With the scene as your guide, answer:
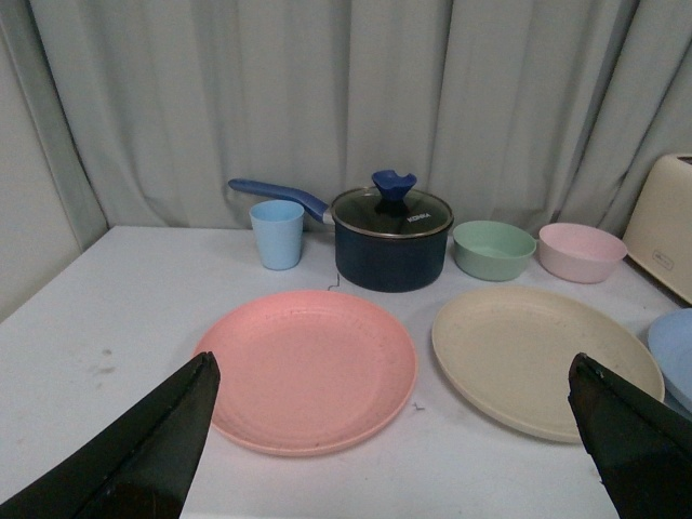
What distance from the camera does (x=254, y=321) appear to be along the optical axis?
19.83 inches

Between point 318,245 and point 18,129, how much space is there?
16.72 inches

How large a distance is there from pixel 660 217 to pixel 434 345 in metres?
0.414

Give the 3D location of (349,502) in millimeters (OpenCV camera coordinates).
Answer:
(3, 185, 335)

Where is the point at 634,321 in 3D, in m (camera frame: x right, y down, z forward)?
(0.362, 0.070, 0.536)

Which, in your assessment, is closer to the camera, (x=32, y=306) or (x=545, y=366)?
(x=545, y=366)

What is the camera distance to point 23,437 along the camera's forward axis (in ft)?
1.256

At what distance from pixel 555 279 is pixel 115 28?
68.5cm

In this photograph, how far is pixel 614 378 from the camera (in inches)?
3.45

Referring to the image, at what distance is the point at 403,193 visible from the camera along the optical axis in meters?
0.573

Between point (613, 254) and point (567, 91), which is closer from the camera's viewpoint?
point (567, 91)

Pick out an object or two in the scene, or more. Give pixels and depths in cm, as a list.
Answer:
- beige plate [541,358]: 46.8 cm
- pink plate [308,369]: 45.3 cm

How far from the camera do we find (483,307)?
0.538 meters

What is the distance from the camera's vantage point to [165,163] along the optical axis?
0.658 meters

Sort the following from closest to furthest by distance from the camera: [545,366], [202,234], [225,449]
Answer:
[225,449]
[545,366]
[202,234]

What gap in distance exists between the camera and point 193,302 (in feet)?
1.845

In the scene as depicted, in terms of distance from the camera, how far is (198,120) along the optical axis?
60.7cm

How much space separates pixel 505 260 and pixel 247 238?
403 mm
